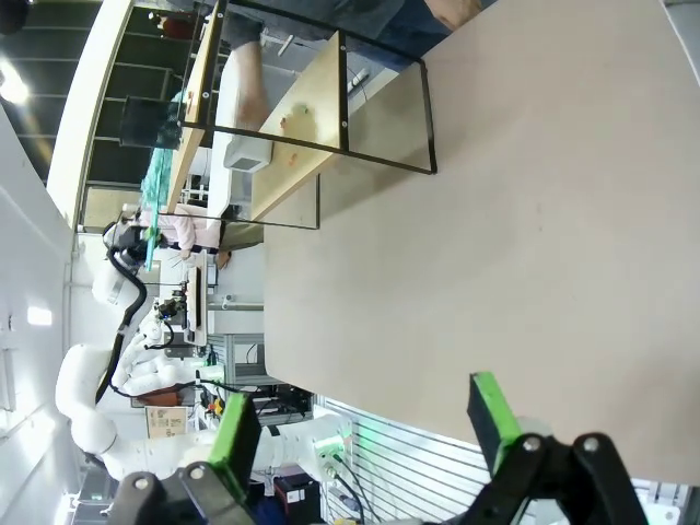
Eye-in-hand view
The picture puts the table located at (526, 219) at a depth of 0.4 m.
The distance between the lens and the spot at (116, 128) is 4.7 m.
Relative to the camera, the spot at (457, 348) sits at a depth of 0.5 m.
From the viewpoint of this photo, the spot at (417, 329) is 0.6 m away.
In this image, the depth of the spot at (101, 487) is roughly 3.9 m.
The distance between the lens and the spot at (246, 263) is 4.2 m.
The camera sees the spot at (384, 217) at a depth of 0.7 m.
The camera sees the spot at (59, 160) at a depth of 4.2 m.
